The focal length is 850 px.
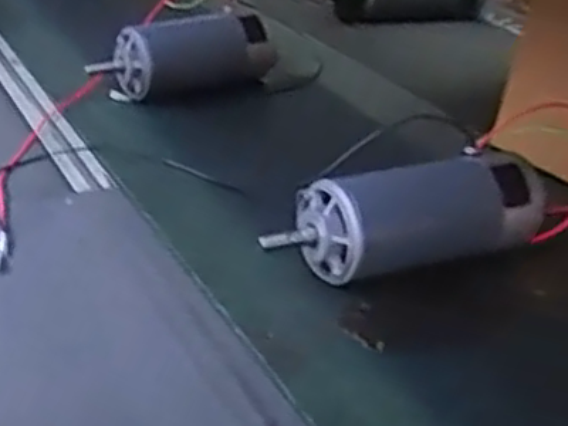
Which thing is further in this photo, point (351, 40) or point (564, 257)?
point (351, 40)

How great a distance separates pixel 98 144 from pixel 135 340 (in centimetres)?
35.9

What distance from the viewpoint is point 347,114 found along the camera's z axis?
1016mm

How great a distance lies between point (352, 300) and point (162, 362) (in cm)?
17.7

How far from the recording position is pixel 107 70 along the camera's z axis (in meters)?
1.014

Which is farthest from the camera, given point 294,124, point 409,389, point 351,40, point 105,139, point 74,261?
point 351,40

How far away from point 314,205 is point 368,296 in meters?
0.083

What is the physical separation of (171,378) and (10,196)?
0.308m

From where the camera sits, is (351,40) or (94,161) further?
(351,40)

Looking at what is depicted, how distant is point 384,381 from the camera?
0.594 m

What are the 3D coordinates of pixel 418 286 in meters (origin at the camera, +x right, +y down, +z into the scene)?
(0.103, 0.059, 0.696)

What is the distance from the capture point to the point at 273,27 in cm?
122.7

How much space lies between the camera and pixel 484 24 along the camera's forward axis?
1376 mm

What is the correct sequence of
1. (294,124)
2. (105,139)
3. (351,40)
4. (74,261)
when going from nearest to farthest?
(74,261) → (105,139) → (294,124) → (351,40)

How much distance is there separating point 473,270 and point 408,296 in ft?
0.233

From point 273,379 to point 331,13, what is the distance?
89.3cm

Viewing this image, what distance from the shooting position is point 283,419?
0.534 meters

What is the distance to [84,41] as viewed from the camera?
136.7cm

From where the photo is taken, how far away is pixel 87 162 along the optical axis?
847 millimetres

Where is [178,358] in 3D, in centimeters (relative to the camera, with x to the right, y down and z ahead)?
(-7.3, 10.0, 57.8)

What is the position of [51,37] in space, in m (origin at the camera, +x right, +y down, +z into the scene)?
(-0.387, -0.293, 1.402)

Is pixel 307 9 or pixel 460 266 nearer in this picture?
pixel 460 266

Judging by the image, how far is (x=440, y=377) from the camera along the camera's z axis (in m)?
0.602
